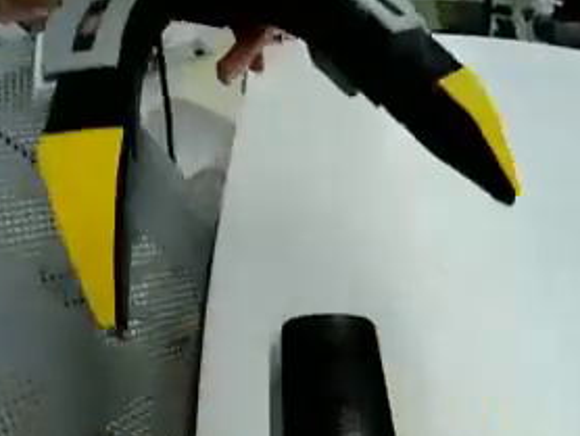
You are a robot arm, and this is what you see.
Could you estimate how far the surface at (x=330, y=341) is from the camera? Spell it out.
sixteen centimetres
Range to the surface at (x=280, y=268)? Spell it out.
twenty-three centimetres
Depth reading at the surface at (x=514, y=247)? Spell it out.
twenty-two centimetres
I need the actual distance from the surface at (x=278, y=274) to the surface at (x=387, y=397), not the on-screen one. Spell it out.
ten centimetres
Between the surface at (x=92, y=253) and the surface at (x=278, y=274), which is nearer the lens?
the surface at (x=92, y=253)
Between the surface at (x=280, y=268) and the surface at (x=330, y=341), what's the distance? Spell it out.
eight centimetres
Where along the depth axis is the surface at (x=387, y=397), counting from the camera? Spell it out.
fourteen centimetres
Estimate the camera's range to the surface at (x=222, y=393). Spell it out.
seventeen centimetres
